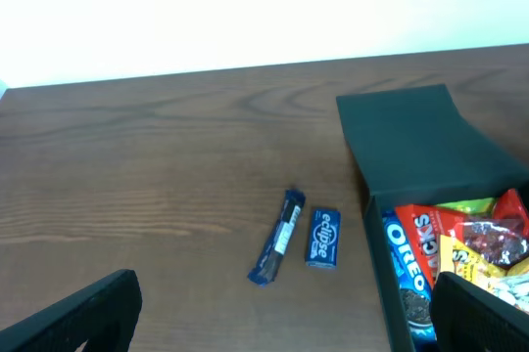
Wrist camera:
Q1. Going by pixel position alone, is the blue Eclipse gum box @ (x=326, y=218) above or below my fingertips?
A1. above

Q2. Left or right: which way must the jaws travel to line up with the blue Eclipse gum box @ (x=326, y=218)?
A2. right

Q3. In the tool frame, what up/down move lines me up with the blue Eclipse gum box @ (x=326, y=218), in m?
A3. 0.177 down

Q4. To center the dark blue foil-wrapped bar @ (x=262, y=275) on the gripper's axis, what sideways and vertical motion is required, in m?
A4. 0.026 to the left / 0.225 down

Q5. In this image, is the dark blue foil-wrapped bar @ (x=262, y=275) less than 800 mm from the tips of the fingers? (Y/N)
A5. Y

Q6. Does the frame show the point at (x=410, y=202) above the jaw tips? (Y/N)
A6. Y

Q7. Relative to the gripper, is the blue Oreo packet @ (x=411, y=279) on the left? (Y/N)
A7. N

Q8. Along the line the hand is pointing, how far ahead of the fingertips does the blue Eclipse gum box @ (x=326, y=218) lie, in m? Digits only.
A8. 0.302

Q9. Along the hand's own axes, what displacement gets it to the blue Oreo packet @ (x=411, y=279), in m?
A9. 0.153 to the right / 0.201 down / 0.211 forward

